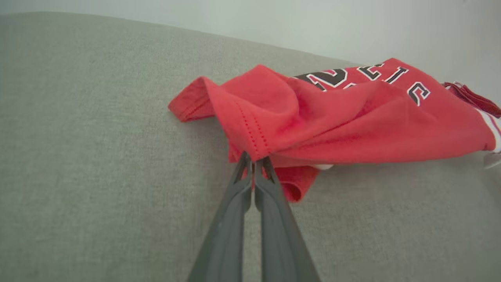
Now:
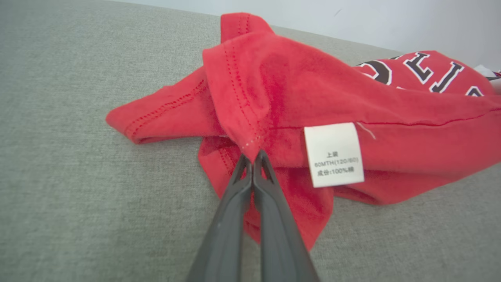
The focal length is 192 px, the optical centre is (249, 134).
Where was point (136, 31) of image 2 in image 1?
[165, 46]
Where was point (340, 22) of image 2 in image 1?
[323, 40]
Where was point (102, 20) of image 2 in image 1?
[137, 36]
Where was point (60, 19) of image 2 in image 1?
[103, 34]
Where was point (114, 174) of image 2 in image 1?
[166, 139]
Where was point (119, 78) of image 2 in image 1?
[159, 79]
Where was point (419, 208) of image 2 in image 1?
[373, 171]
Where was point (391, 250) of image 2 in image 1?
[351, 194]
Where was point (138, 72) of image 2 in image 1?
[172, 76]
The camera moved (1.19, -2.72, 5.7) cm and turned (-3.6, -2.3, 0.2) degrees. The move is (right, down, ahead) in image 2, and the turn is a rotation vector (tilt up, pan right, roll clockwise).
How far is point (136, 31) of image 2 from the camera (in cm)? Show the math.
In image 1: (165, 46)
Lens distortion: small
With the camera's turn undone = (165, 46) rotated by (3.6, 2.3, -0.2) degrees = (171, 33)
Disparity in x = 171 - 136 = 35 px
Pixels from centre = 171 - 249 = -78 px
Depth = (focal length * move right - pixels from centre * move ahead) / disparity = (192 * 1.19 - (-78) * 5.7) / 35 = (228.48 - (-444.6)) / 35 = 673.08 / 35 = 19.2 cm
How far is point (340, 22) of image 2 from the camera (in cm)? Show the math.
In image 1: (323, 40)
Lens distortion: small
With the camera's turn undone = (323, 40) rotated by (3.6, 2.3, -0.2) degrees = (334, 22)
Disparity in x = 334 - 340 = -6 px, too small to triangulate
Depth ~ 45.8 cm
